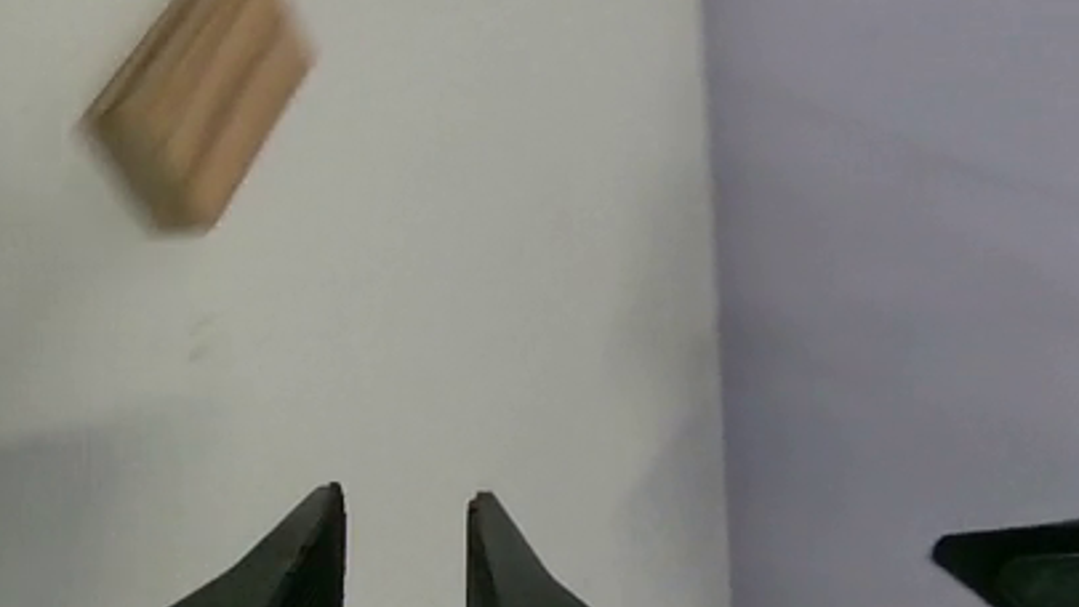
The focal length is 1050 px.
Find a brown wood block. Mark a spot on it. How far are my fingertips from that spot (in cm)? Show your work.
Where the fingertips would meet: pixel (399, 506), depth ≈ 14.9 cm
Brown wood block: pixel (193, 102), depth ≈ 23.7 cm
Ahead = object depth - fingertip depth = 23.7 - 14.9 = 8.8 cm
Right of the fingertips ≈ -5.1 cm
Down from the fingertips ≈ -8.1 cm
Total distance = √(ahead² + right² + down²) = √(8.8² + (-5.1)² + (-8.1)²) = 13.0 cm
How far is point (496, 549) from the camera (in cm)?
11.7
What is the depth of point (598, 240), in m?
0.55
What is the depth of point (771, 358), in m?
0.73
